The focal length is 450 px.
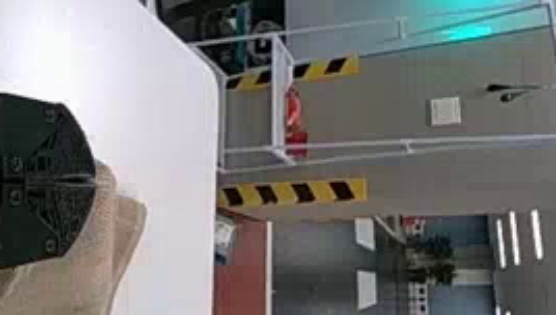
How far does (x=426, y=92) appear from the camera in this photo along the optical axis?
2.126 meters

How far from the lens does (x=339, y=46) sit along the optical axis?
7.707 feet

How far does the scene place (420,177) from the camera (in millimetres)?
2036

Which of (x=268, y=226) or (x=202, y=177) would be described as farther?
(x=268, y=226)

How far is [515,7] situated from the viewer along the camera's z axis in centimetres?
190.5

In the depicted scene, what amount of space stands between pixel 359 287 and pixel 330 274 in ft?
6.107

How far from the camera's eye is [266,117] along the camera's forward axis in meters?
2.368

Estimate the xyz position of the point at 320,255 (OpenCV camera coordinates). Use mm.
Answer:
(419, 997, 4526)

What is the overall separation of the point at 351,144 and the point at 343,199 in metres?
0.404

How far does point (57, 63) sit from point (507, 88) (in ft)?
6.496

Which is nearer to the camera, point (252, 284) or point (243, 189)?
point (243, 189)

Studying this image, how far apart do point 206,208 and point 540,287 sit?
8607mm

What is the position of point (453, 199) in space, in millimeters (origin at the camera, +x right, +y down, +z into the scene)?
(842, 209, 2227)

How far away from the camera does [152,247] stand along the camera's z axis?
481mm

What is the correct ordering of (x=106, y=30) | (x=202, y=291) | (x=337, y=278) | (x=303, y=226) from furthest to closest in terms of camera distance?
(x=337, y=278) > (x=303, y=226) > (x=202, y=291) > (x=106, y=30)

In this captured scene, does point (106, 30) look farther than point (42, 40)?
Yes

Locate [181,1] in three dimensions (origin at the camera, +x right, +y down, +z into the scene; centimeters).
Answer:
(-47.0, -75.5, 217.6)

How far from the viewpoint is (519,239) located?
9.080 meters

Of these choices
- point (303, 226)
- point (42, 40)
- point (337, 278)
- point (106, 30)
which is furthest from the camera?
point (337, 278)

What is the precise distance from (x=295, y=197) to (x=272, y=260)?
109.8 cm

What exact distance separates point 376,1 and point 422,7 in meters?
0.231

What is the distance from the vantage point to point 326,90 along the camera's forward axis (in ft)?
7.529

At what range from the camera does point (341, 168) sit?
7.075ft
